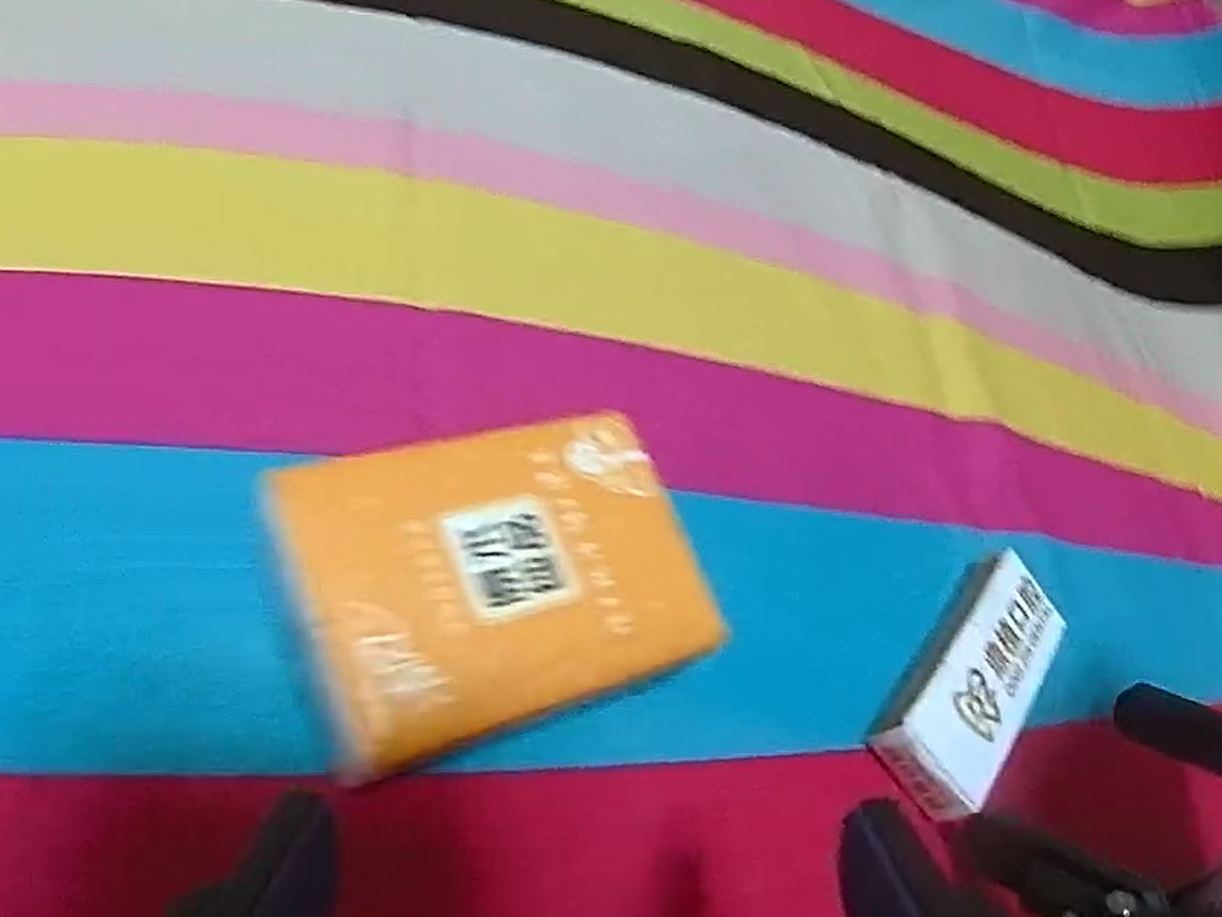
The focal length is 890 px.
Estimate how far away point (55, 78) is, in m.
0.17
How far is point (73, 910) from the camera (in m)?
0.12
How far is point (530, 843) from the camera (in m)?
0.16
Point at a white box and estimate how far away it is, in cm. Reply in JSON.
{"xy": [945, 735], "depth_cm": 19.2}
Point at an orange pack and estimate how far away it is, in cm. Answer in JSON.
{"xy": [479, 585], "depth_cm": 14.2}
